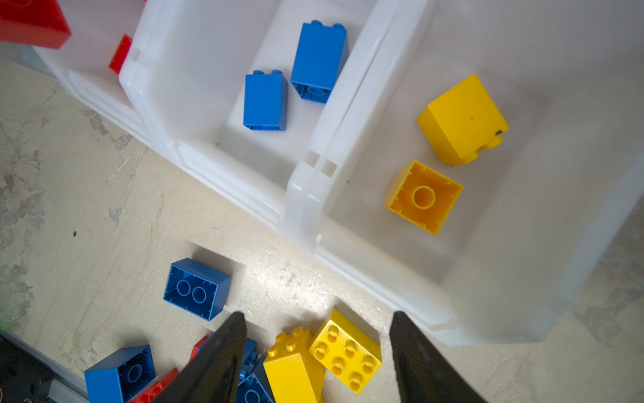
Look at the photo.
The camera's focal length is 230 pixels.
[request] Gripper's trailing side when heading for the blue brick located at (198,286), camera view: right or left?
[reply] right
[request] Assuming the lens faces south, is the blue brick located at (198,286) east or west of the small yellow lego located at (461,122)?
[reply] east
